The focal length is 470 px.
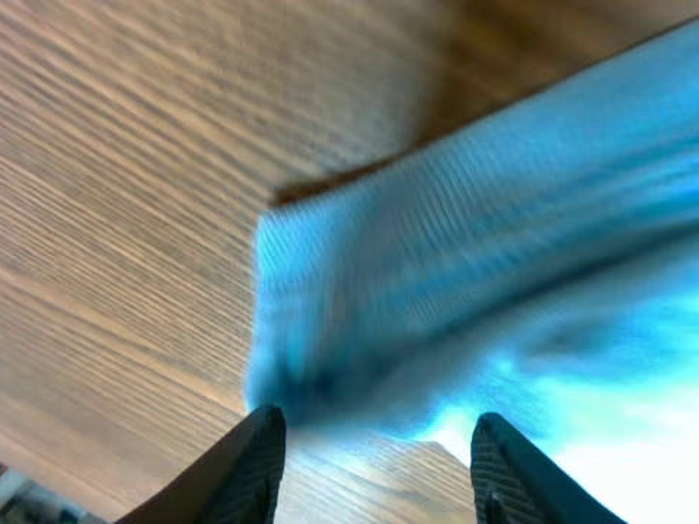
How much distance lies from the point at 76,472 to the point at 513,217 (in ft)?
1.05

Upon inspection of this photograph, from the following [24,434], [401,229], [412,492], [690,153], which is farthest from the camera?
[24,434]

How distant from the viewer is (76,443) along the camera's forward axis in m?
0.26

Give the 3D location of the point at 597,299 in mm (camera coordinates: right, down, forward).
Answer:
(45, 7, 82)

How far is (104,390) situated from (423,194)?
0.18m

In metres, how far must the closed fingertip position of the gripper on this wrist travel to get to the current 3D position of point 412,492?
0.08

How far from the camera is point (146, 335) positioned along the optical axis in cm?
15.8

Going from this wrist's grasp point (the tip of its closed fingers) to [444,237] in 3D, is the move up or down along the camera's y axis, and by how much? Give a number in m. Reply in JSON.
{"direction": "up", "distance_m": 0.038}

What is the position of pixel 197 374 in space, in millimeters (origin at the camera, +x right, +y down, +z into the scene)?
(-51, 38, 162)

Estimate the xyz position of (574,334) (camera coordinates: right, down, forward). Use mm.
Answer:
(44, 14, 88)

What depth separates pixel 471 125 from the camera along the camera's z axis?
0.07 m

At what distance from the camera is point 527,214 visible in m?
0.08

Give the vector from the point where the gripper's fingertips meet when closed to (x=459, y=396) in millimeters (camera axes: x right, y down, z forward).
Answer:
(21, -2, 17)

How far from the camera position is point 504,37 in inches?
2.59

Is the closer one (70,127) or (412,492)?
(70,127)

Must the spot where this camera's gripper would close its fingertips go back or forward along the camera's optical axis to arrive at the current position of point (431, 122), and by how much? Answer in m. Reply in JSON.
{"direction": "back", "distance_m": 0.018}

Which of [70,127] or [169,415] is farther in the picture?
[169,415]

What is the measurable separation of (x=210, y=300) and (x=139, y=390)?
0.261 ft

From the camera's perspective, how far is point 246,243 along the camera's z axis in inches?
4.44

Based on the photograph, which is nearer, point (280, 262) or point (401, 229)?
point (401, 229)

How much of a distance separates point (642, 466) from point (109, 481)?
0.28 m

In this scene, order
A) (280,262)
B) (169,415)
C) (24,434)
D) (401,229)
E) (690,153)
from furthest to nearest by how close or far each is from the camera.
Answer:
1. (24,434)
2. (169,415)
3. (280,262)
4. (401,229)
5. (690,153)

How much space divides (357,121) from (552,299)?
0.05 m

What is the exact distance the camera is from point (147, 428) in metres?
0.21

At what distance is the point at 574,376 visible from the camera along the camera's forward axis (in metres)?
0.10

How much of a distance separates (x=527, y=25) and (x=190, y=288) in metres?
0.10

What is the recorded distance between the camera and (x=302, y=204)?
99mm
